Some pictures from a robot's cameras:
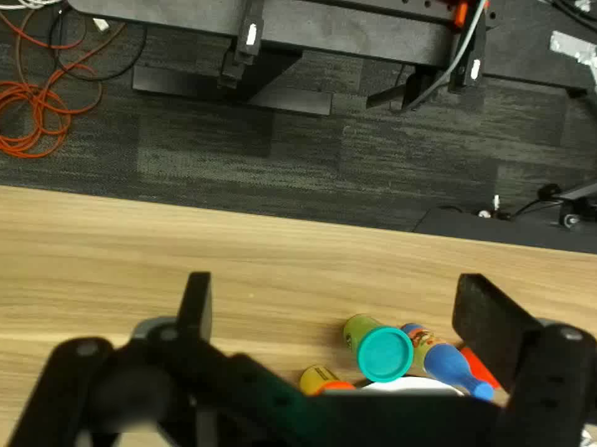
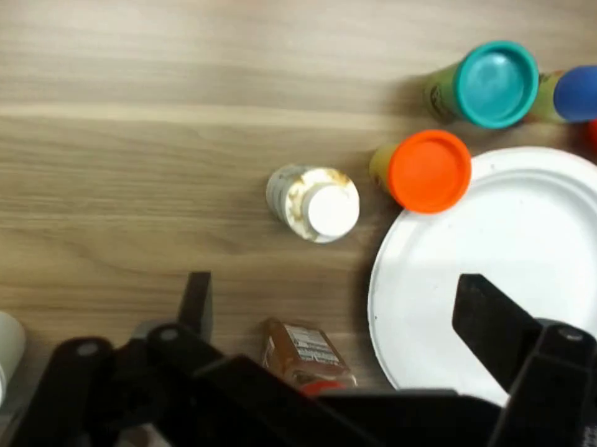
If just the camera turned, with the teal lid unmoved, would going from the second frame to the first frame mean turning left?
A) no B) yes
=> A
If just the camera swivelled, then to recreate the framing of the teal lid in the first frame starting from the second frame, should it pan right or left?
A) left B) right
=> B
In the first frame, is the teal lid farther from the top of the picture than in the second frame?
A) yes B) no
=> A
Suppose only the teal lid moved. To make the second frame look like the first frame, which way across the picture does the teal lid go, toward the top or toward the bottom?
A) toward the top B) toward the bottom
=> B
